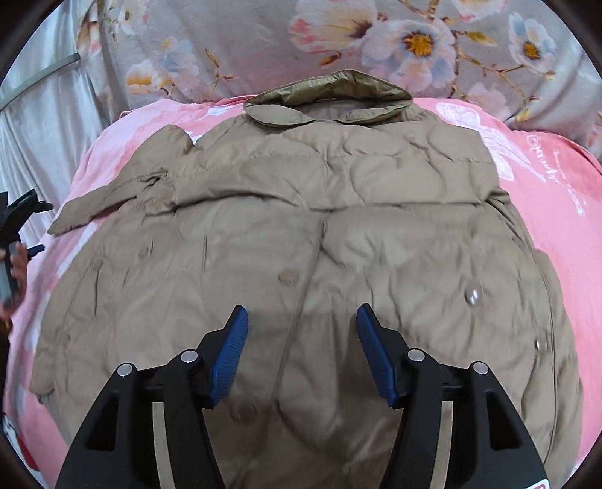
I want to know how far the spot at (224,71) is from the camera. [mm] Use a full sentence.
=> The estimated depth of the spot at (224,71) from the camera is 433 mm.
Say the depth of the spot at (456,369). [mm] Use a full sentence.
=> In camera coordinates, the spot at (456,369) has a depth of 67 mm.
Is the spot at (449,289) more distant from the camera than 200 mm? Yes or no?
=> No
Which sits further from the lens, the spot at (329,338) or the spot at (200,182)? Use a full sentence.
=> Ranking the spot at (200,182) and the spot at (329,338) by depth, the farther comes out as the spot at (200,182).
What's nearer the camera in this picture, the spot at (353,324) or the spot at (245,59)? Use a full sentence.
=> Of the two, the spot at (353,324) and the spot at (245,59), the one nearest the camera is the spot at (353,324).
How long would a straight line from the spot at (245,59) to the spot at (224,71) be (mm)? Use a full sentence.
=> The spot at (245,59) and the spot at (224,71) sit about 77 mm from each other.
